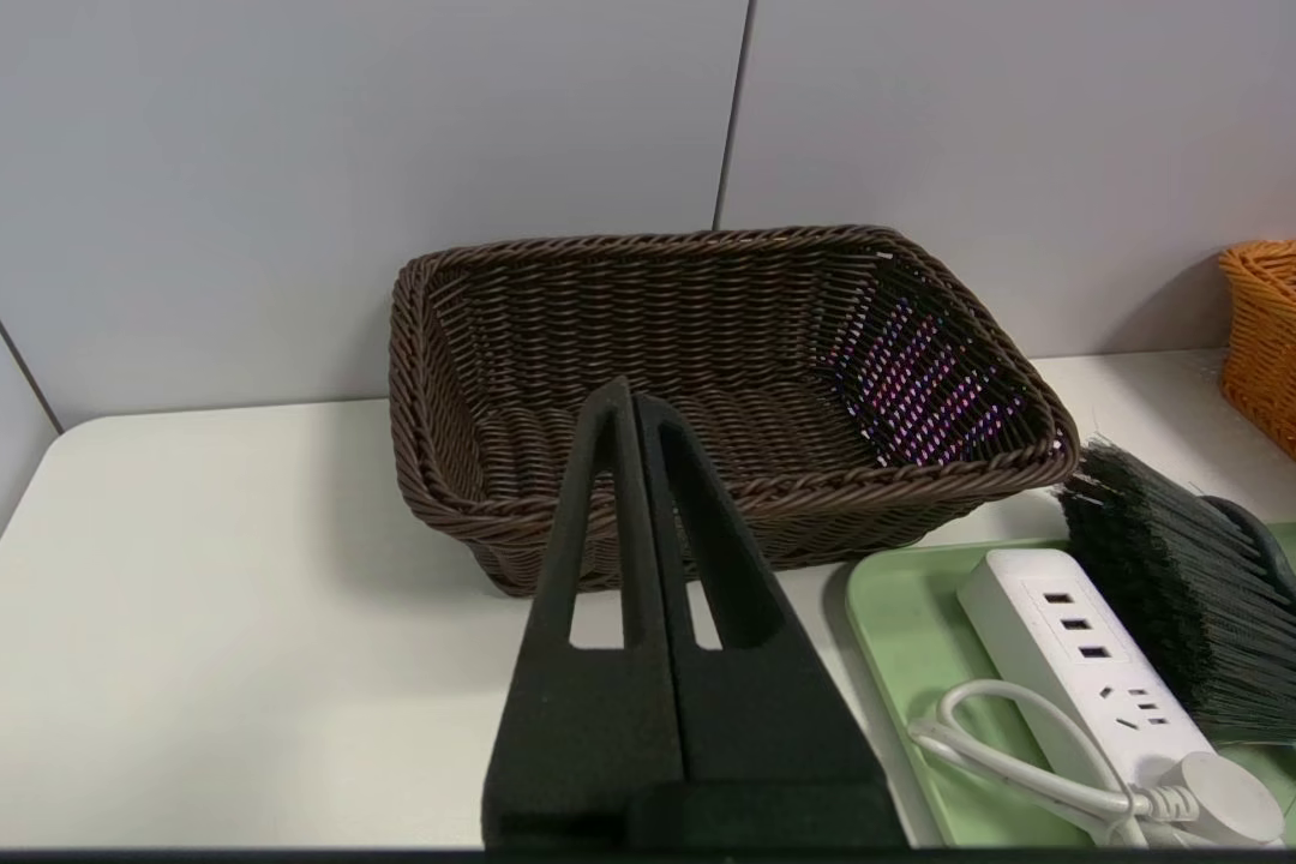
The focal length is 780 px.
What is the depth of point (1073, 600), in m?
0.35
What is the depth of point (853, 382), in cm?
47.4
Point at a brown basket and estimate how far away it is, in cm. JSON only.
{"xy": [735, 359], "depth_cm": 48.2}
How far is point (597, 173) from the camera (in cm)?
41.3
